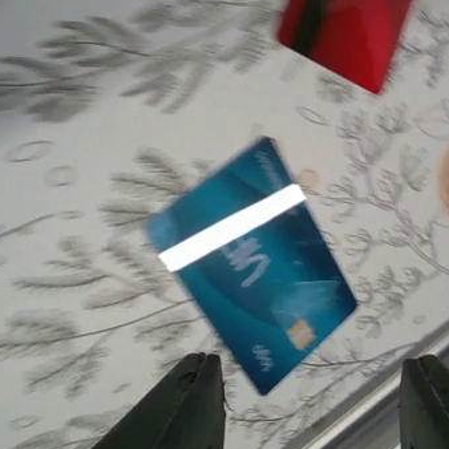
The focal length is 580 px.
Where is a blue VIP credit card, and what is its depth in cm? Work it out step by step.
Location: (237, 239)
Endpoints: (203, 309), (316, 227)
Span in the image = sqrt((316 - 203)^2 + (309 - 227)^2) = 140 px
Actual span ≈ 5.1 cm
Depth = focal length * actual span / span in the image = 580 * 5.1 / 140 = 21.1 cm
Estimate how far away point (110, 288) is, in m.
0.179
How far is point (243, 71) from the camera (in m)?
0.192
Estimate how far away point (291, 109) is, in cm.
20.5
